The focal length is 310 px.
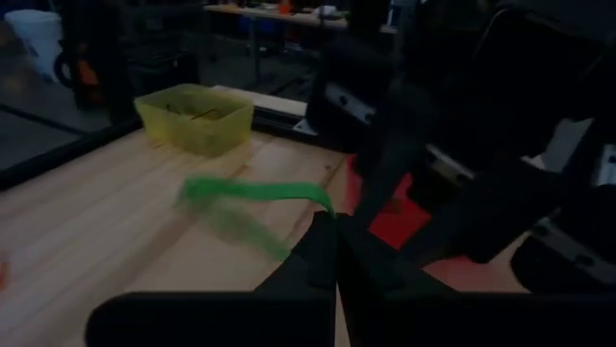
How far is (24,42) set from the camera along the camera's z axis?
2.75m

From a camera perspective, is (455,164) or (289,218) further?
(289,218)

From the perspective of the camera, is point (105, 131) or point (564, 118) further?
point (105, 131)

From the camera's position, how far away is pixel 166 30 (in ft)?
9.91

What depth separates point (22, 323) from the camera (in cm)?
27.4

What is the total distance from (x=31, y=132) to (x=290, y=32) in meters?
2.41

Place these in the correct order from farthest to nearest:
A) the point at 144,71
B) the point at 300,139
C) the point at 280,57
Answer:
1. the point at 280,57
2. the point at 144,71
3. the point at 300,139

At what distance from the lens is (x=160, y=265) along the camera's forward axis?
0.33 meters

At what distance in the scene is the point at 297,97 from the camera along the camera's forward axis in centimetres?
281.1

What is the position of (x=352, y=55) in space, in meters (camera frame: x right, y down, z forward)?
(0.023, -0.066, 0.171)

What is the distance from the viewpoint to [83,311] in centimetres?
28.5

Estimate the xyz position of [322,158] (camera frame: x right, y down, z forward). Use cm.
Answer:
(2.2, -3.1, 53.9)

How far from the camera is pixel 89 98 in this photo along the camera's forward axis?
2573mm

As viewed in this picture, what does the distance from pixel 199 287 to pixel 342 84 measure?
248 mm

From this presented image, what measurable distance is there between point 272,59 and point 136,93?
2.16 meters

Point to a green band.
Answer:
(252, 193)

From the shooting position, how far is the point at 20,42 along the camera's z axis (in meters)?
2.95

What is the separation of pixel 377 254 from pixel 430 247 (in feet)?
0.17
